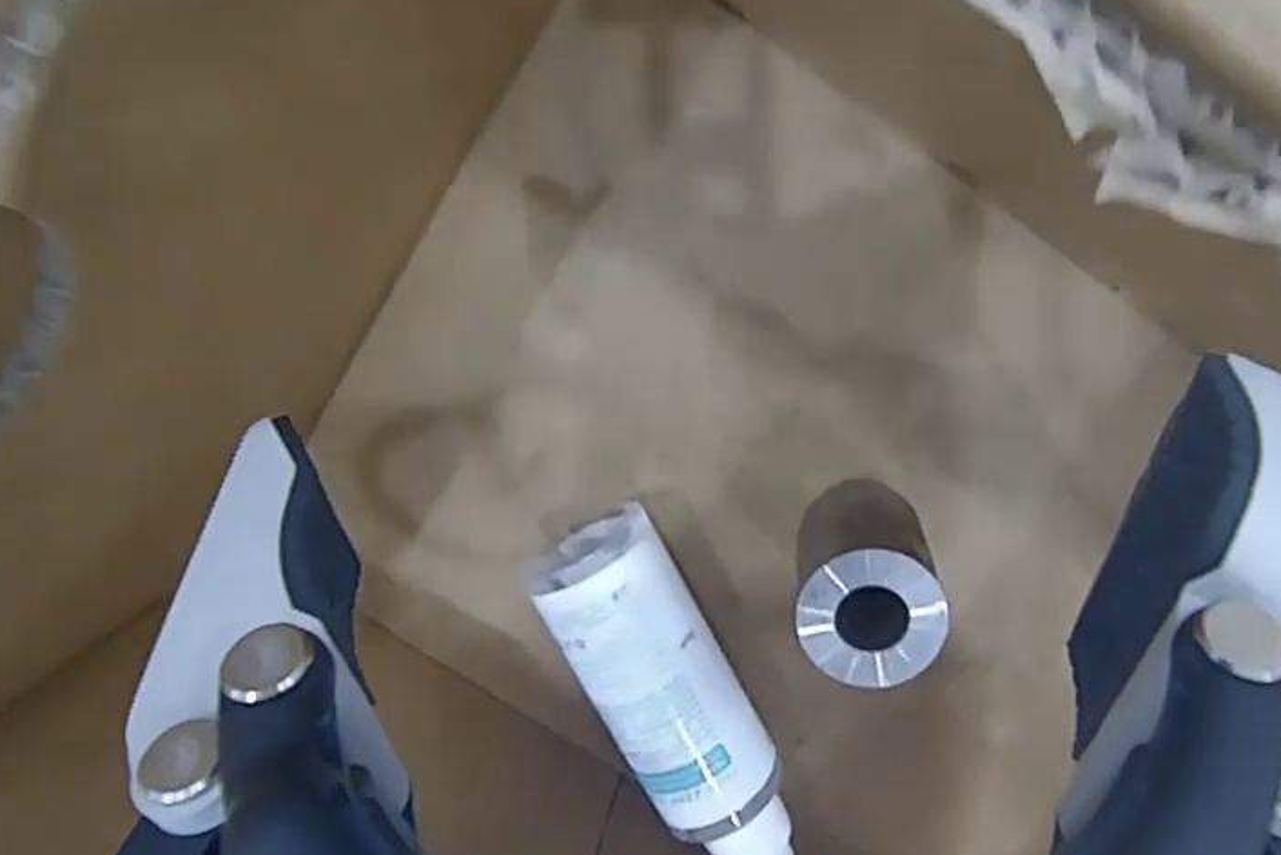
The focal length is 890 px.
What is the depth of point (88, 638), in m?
0.216
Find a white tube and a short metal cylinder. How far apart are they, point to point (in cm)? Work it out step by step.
White tube: pixel (610, 592), depth ≈ 23.8 cm
Short metal cylinder: pixel (868, 612), depth ≈ 23.6 cm
Difference across the image ≈ 6.8 cm
Depth difference = 23.8 - 23.6 = 0.2 cm
Straight-line distance = √(difference across the image² + depth difference²) = √(6.8² + 0.2²) = 6.8 cm
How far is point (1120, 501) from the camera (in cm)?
26.6
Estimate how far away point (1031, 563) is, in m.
0.272
